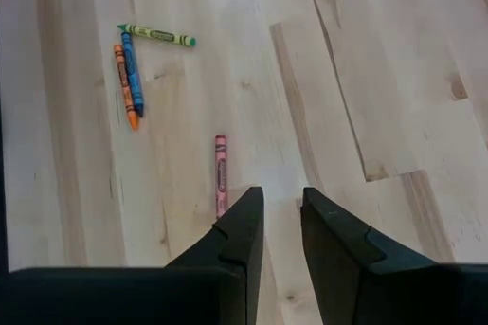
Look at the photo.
To place the red crayon at x=221, y=139 at the orange crayon at x=118, y=49, the robot would have to move it horizontally to the left in the image.
In this shot, the vertical image direction of the red crayon at x=221, y=139 with respect to the green crayon at x=183, y=40 is down.
In the image, the sideways direction away from the green crayon at x=183, y=40 for the gripper is right.
In image terms, the vertical direction the orange crayon at x=118, y=49 must move to reach the red crayon at x=221, y=139 is down.
